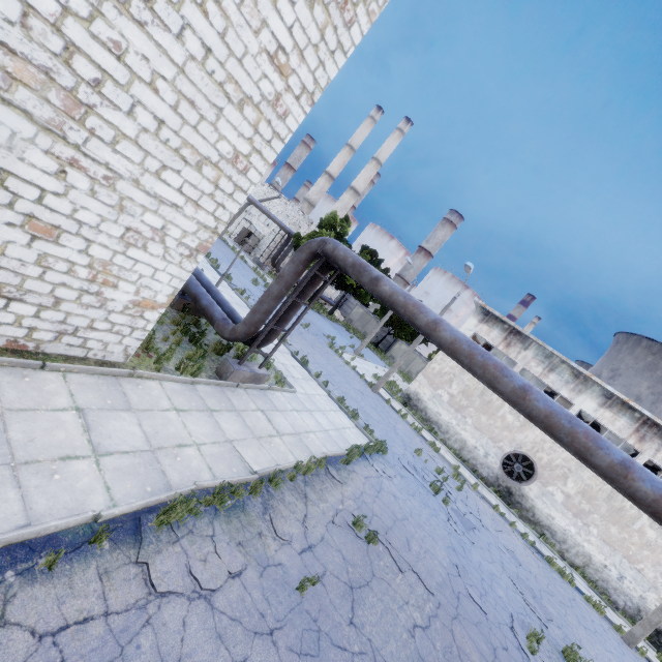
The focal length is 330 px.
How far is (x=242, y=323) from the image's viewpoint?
10.1m

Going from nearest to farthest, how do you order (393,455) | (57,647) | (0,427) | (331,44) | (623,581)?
(57,647), (0,427), (331,44), (393,455), (623,581)

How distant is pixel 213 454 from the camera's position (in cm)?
709

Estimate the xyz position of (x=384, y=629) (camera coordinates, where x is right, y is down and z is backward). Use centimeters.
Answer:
(101, 568, -630)

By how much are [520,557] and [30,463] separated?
19.0 metres

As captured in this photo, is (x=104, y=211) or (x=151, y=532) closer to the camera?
(x=151, y=532)

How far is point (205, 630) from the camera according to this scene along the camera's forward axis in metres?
4.28

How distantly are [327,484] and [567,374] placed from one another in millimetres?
20655

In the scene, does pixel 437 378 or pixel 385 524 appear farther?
pixel 437 378

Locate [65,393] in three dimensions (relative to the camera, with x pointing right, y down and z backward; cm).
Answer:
(-467, 110, -582)

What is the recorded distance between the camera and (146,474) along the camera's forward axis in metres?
5.59

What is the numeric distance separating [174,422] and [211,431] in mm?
910

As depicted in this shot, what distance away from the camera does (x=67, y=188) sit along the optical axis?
4.96m

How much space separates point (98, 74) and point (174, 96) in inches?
38.9

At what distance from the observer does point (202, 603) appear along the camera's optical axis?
4.52 meters

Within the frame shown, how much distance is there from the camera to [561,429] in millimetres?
6105

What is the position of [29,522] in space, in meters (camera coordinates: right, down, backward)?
(-3.54, 2.25, -3.88)

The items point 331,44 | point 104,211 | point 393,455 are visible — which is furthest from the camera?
point 393,455

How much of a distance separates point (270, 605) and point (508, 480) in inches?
854

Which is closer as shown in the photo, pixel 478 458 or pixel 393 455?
pixel 393 455

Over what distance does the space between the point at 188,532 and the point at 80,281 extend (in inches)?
184

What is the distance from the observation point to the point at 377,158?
57.5 metres

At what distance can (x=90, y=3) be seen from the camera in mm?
4008
